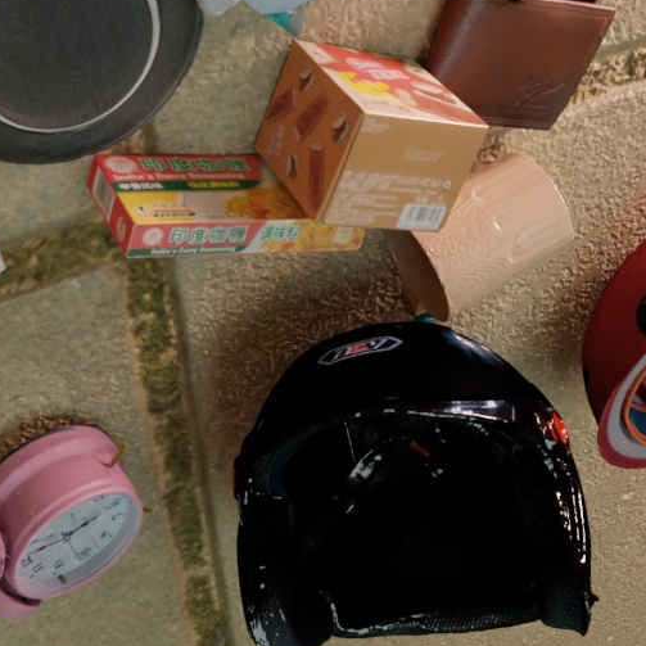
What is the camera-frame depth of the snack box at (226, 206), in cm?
71.8
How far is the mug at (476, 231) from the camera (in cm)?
83.5
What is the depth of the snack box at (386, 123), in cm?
72.0
